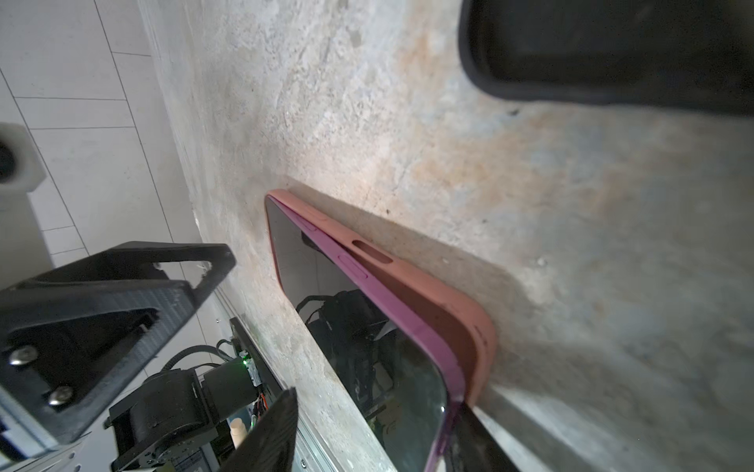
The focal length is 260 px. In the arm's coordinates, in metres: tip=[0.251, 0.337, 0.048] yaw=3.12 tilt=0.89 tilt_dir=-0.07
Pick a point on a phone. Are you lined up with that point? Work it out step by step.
Phone: pixel (367, 347)
Going straight down, the gripper lands at: (388, 383)
Error right in the image ≈ -0.014 m
Error up in the image ≈ 0.007 m
Image right, in the arm's axes = (cos(yaw), sin(yaw)) = (cos(3.12), sin(3.12)) = (-1.000, 0.022)
Image up, in the arm's axes = (-sin(yaw), cos(yaw)) = (-0.022, -1.000)
Move = error right × image right + error up × image up = -0.014 × (-1.000, 0.022) + 0.007 × (-0.022, -1.000) = (0.014, -0.007) m
Target = tip + move = (0.251, 0.337) + (0.014, -0.007) = (0.265, 0.330) m
Distance to move = √(0.014² + (-0.007)²) = 0.016 m
Lined up (within 0.02 m)? 0.016 < 0.02, so yes
